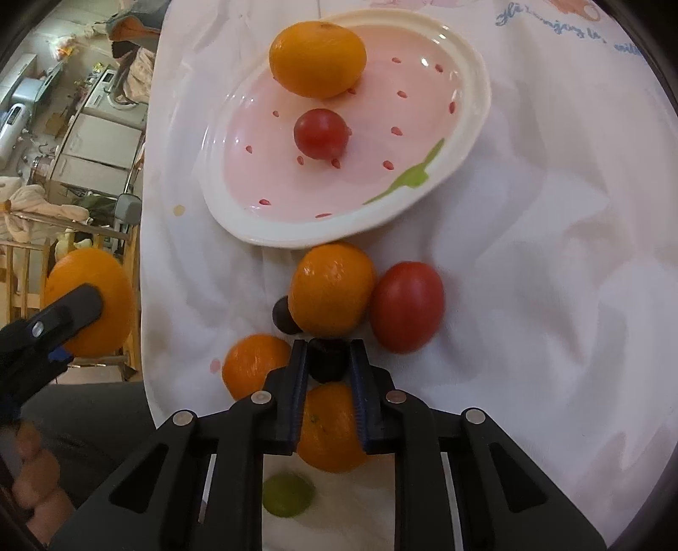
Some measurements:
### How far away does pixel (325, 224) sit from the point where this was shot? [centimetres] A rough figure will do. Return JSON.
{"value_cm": 13}

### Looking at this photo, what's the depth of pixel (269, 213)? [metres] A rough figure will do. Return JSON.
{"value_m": 0.16}

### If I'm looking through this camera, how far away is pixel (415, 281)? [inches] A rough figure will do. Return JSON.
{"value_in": 4}

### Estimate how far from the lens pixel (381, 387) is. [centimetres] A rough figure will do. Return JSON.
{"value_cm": 9}

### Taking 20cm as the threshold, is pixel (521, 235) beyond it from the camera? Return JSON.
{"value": false}

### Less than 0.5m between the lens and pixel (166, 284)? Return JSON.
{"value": true}

